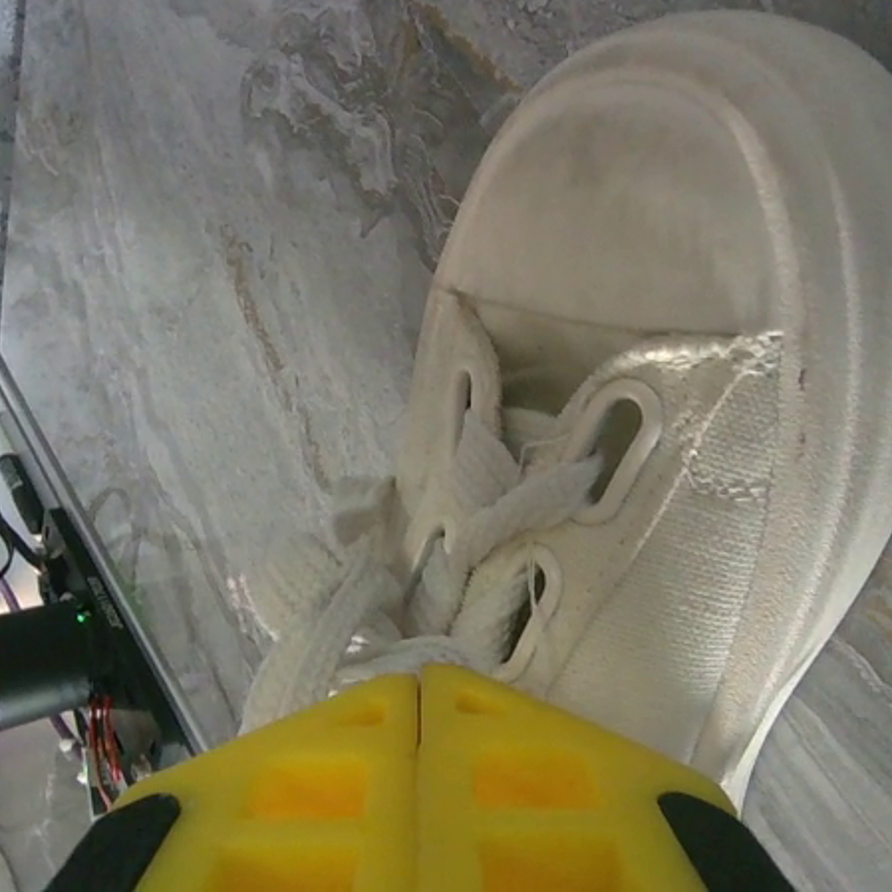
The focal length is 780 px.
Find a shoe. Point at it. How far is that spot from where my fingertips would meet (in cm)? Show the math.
Where the fingertips would meet: pixel (418, 709), depth ≈ 9.3 cm
Shoe: pixel (688, 330), depth ≈ 11.1 cm
Ahead = object depth - fingertip depth = 11.1 - 9.3 = 1.8 cm
Right of the fingertips ≈ 3.9 cm
Down from the fingertips ≈ -4.8 cm
Total distance = √(ahead² + right² + down²) = √(1.8² + 3.9² + (-4.8)²) = 6.4 cm
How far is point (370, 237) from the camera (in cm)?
24.6
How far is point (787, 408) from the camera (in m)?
0.107
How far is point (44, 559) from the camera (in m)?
0.501
